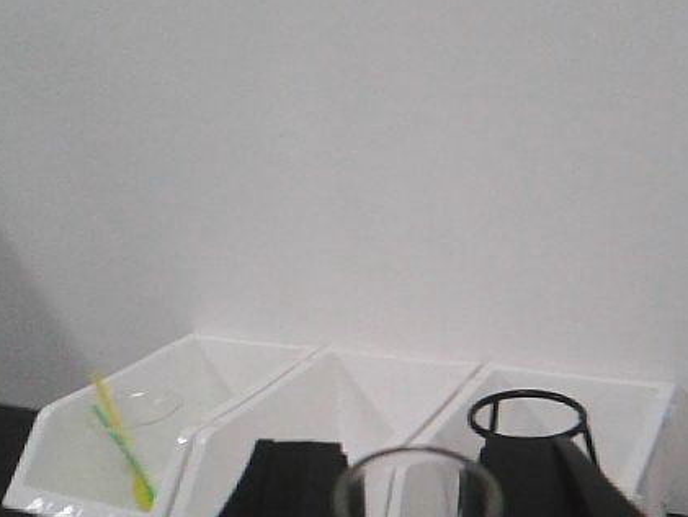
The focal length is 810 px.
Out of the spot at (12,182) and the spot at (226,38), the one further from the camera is the spot at (12,182).
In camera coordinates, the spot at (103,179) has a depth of 0.845 metres.
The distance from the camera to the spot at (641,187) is 0.585 metres.
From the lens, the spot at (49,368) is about 0.959 metres away.
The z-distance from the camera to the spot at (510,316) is 0.659 metres.
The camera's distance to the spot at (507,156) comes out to 0.629 metres.
